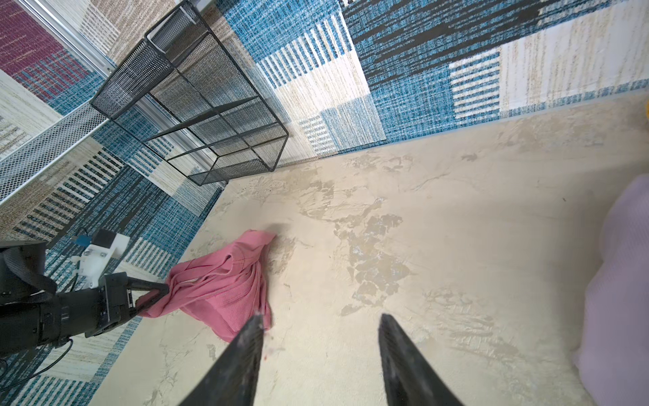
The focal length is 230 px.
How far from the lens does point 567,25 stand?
311 mm

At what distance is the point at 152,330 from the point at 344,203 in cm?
53.8

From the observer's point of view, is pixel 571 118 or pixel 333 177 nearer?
pixel 571 118

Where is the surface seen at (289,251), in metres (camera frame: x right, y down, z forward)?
(-0.063, 0.097, 0.467)

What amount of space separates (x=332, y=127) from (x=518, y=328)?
1.539ft

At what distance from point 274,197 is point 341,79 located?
317 millimetres

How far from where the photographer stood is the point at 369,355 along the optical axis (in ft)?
0.945

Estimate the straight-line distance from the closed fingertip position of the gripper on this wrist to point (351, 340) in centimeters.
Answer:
25.3

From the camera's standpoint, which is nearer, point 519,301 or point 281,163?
point 519,301

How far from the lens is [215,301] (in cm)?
39.6

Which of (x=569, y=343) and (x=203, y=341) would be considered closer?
(x=569, y=343)

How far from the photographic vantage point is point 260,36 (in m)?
0.450

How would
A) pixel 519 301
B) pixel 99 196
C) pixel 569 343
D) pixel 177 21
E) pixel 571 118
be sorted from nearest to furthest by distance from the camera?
pixel 569 343 → pixel 519 301 → pixel 571 118 → pixel 177 21 → pixel 99 196

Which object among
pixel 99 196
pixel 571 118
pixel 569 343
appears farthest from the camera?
pixel 99 196

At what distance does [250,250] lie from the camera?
450mm

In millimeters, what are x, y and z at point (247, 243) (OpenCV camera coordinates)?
(-148, 81, 462)

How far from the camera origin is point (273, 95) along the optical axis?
54.8cm

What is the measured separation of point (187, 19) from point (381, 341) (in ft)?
1.842

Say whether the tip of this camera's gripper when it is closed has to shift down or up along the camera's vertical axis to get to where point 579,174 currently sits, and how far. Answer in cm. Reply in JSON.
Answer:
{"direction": "up", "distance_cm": 8.1}

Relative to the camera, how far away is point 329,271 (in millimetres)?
390

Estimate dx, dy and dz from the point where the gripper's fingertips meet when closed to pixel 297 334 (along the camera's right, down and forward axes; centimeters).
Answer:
(-3.6, 14.4, 25.9)

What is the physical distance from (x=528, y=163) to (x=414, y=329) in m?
0.274

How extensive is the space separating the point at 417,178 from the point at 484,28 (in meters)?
0.227

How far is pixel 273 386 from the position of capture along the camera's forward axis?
32.5 cm

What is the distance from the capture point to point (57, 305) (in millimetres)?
296

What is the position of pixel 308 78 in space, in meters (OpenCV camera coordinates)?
(-0.026, -0.243, 0.487)

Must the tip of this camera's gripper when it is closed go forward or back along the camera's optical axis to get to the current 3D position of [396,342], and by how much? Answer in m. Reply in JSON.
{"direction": "back", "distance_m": 0.017}
